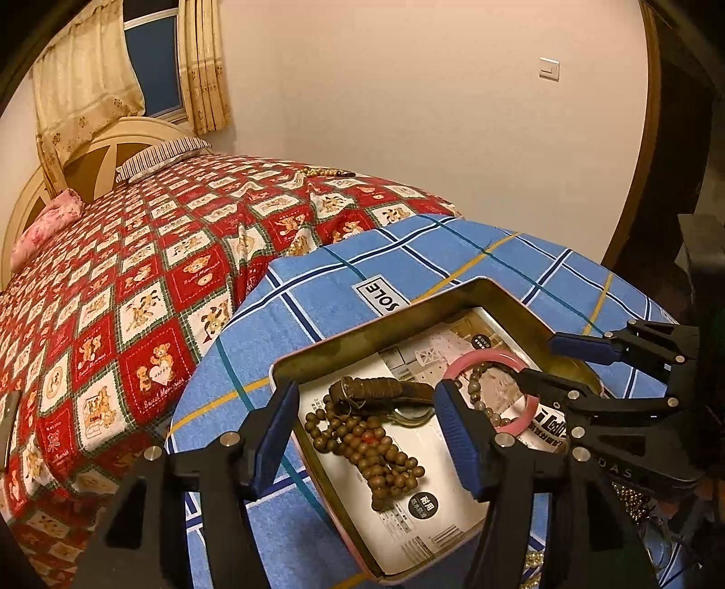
depth of the red patterned bed near (150, 281): 305 mm
camera-to-surface at (572, 336) distance: 159 mm
proximity winner the surface at (341, 333) vs the surface at (468, 150): the surface at (341, 333)
camera-nearest of the surface at (306, 546) and the surface at (201, 411): the surface at (306, 546)
spatial distance the red patterned bed near (150, 281) to the surface at (567, 496): 451 mm
distant one of the surface at (482, 387), the surface at (567, 496): the surface at (482, 387)
